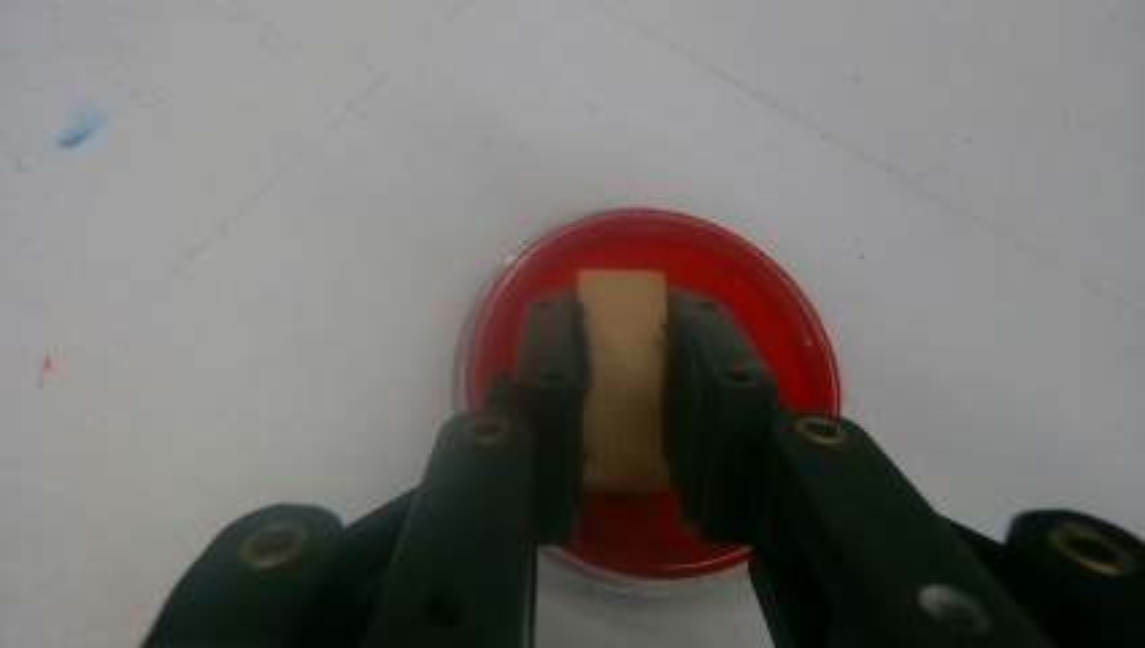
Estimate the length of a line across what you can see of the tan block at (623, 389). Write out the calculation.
Actual size ≈ 3.6 cm
Opposite edges: (622, 270), (625, 494)
Size in the image = √((625 − 622)² + (494 − 270)²) = 224 px
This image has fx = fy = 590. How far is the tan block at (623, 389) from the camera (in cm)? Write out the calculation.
Depth = focal length × actual size ÷ size in the image = 590 × 3.6 ÷ 224 = 9.5 cm
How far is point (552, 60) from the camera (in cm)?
16.4
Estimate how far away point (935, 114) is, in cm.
16.9
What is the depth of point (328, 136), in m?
0.149
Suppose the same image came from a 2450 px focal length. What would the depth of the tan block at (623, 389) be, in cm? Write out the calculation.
Depth = focal length × actual size ÷ size in the image = 2450 × 3.6 ÷ 224 = 39.4 cm
